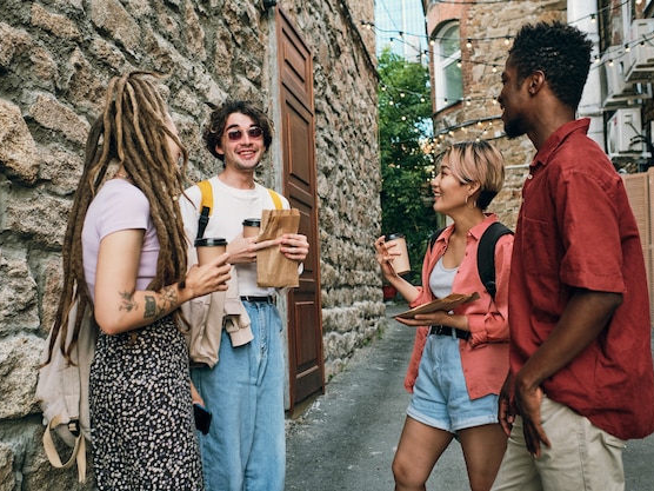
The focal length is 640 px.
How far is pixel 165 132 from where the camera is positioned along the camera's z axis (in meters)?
1.83

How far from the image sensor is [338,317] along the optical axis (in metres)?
7.20

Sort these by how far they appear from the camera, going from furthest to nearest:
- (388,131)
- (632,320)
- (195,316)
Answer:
(388,131), (195,316), (632,320)

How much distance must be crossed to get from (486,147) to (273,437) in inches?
58.0

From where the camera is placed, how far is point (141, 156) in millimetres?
1793

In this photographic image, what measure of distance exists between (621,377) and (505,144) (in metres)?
13.1

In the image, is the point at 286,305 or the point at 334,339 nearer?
the point at 286,305

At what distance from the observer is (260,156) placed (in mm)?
2760

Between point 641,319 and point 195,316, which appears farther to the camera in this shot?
point 195,316

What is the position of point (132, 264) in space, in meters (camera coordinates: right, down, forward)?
(-0.50, 0.05, 1.63)

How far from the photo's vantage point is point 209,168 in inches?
155

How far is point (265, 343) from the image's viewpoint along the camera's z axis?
2546 millimetres

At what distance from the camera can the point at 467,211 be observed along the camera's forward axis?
2635 mm

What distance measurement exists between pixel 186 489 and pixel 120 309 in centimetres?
51

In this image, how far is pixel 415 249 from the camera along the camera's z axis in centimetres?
2121

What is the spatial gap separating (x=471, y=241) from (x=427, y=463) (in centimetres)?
87

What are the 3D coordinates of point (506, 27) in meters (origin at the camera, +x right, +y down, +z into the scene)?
(3.86, -4.69, 13.82)

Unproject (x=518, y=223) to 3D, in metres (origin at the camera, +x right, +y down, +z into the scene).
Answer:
(0.53, -0.06, 1.78)

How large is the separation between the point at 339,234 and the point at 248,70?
315 centimetres

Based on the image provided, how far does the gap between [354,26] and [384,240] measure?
669 cm

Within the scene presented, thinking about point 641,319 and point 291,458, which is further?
point 291,458

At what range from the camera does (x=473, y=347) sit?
7.77 feet

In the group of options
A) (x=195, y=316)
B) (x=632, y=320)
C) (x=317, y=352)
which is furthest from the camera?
(x=317, y=352)
